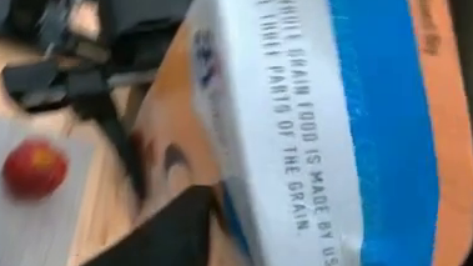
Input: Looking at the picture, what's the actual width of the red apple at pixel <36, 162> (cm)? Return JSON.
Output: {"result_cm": 7}
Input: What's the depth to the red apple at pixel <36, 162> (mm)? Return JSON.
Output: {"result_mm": 491}
